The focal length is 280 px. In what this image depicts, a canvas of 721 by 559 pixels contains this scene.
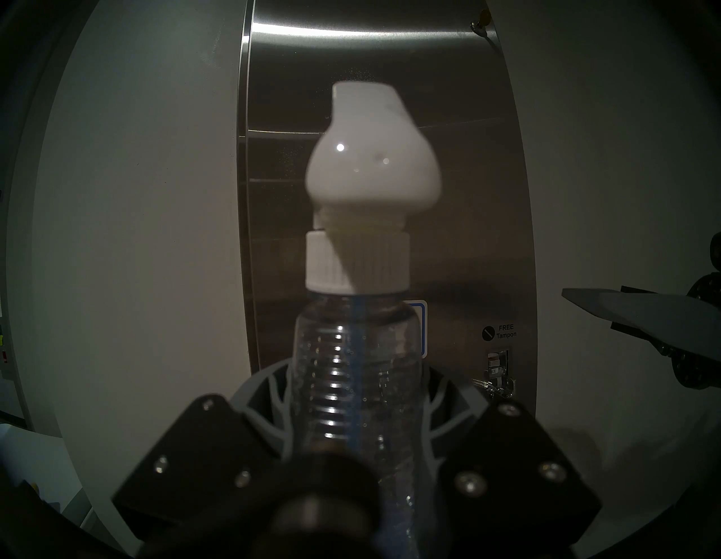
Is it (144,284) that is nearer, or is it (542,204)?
(144,284)

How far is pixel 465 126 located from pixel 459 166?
0.05 m

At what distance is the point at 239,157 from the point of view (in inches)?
9.44

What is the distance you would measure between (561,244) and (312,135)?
0.37m

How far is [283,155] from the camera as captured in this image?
0.24 meters

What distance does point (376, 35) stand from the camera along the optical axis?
25.8 cm

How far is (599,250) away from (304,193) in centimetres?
46.0

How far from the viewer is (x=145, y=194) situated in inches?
10.41

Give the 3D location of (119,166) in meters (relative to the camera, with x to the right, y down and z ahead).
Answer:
(-0.267, -0.127, 0.256)

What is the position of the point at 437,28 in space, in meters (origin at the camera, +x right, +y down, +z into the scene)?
(0.092, -0.296, 0.272)

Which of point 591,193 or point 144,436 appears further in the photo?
point 591,193

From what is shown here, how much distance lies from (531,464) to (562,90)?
22.35 inches

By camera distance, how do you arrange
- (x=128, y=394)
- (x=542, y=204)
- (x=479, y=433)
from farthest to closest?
(x=542, y=204)
(x=128, y=394)
(x=479, y=433)

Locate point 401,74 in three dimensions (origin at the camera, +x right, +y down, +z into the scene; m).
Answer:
(0.044, -0.217, 0.263)

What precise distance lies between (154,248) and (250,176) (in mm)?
137

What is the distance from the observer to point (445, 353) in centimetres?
27.6

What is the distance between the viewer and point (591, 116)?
15.27 inches

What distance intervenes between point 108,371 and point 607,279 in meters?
0.71

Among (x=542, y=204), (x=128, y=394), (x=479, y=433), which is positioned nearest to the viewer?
(x=479, y=433)

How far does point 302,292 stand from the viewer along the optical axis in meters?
0.25

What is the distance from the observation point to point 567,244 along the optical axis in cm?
37.3

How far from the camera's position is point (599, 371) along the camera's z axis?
39.4 cm

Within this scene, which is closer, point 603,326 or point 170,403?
point 170,403
